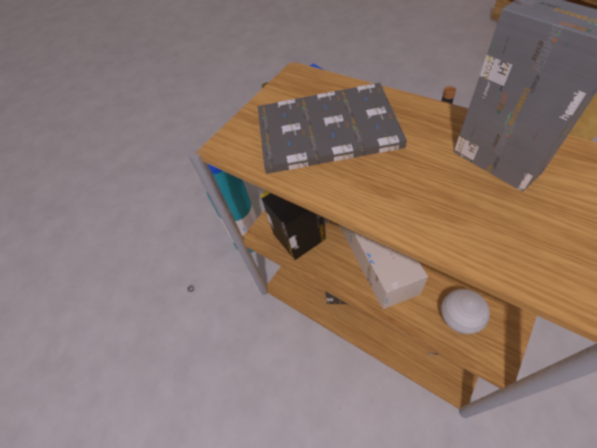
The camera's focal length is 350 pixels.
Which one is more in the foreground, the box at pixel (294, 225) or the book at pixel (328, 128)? the book
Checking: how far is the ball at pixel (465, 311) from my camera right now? 0.500 m
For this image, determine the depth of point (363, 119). 0.471 m
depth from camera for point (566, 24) 0.272 m
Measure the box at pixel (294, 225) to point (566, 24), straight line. 0.401 m
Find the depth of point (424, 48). 1.414 m
